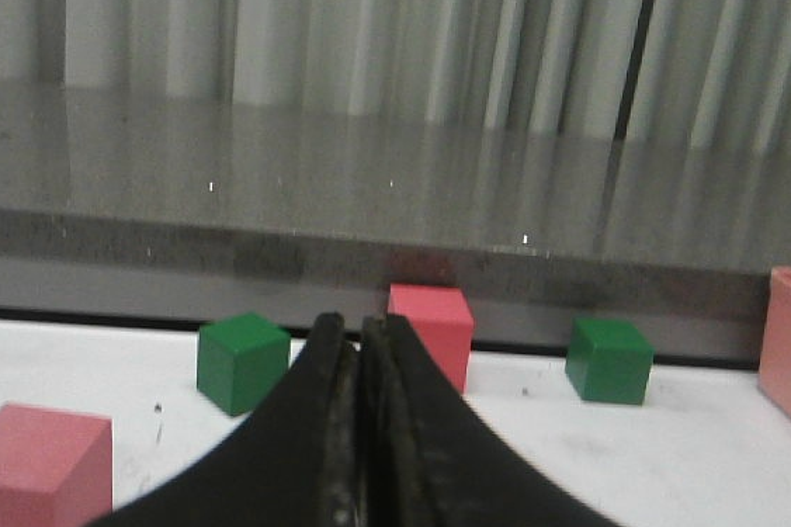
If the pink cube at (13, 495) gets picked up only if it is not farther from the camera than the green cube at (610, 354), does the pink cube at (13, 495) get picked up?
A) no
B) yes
B

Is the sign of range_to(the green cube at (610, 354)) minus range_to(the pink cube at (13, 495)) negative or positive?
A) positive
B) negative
A

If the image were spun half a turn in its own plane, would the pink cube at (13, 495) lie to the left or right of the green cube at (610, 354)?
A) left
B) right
B

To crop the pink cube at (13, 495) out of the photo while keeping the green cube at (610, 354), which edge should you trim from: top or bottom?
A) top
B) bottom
B

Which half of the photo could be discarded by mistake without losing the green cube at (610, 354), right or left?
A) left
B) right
A

